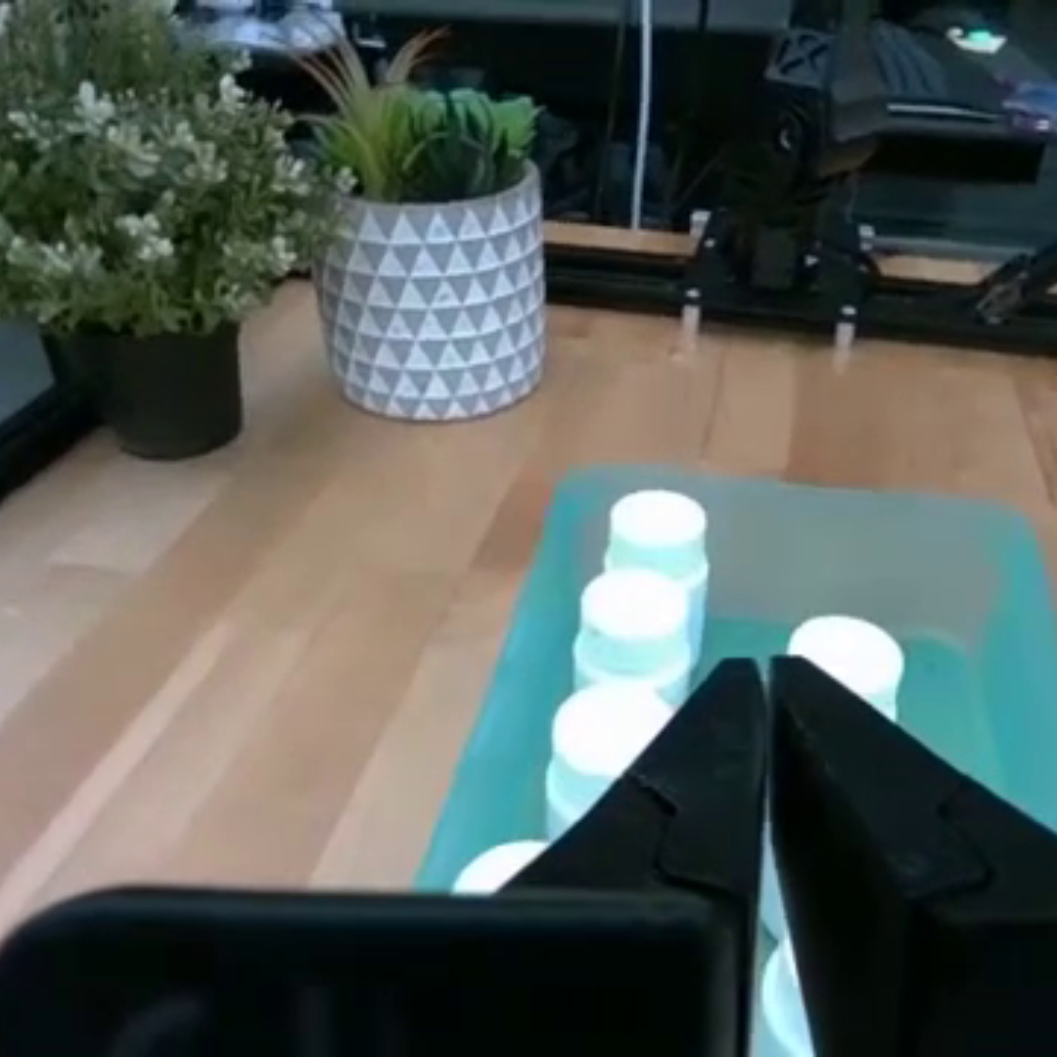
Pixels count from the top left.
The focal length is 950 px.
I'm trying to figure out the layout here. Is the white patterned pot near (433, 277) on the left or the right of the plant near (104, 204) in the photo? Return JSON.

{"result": "right"}

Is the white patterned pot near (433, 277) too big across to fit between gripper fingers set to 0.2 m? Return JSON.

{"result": false}

